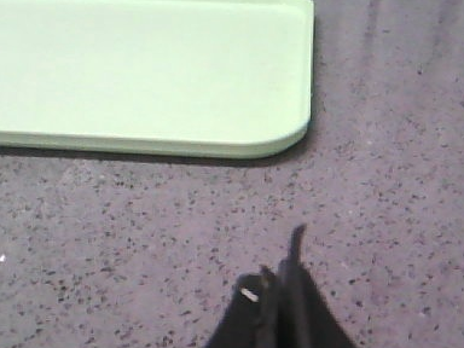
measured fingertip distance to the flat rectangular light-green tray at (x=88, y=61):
12.5 inches
